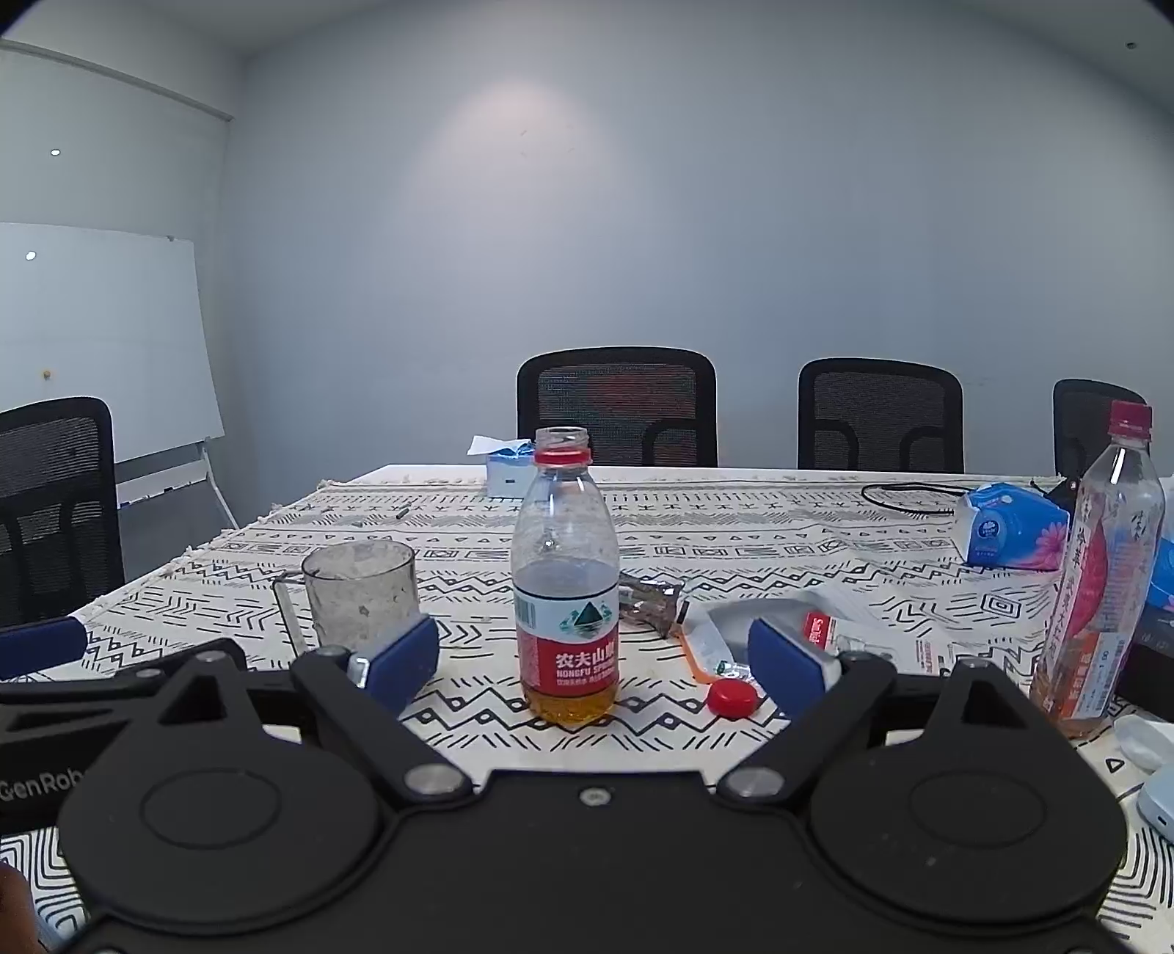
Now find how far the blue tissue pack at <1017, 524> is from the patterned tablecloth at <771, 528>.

0.327 m

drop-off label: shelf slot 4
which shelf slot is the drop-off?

Slot 4

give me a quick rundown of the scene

A two-jaw black gripper with blue pads faces a table covered in a black-and-white patterned cloth. An open bottle with a red label stands in the middle, with a clear mug to its left and packaging, tissues and a taller bottle to its right. Black mesh chairs, a whiteboard and a plain wall are behind.

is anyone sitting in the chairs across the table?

No, they're empty

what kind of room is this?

Looks like a meeting room

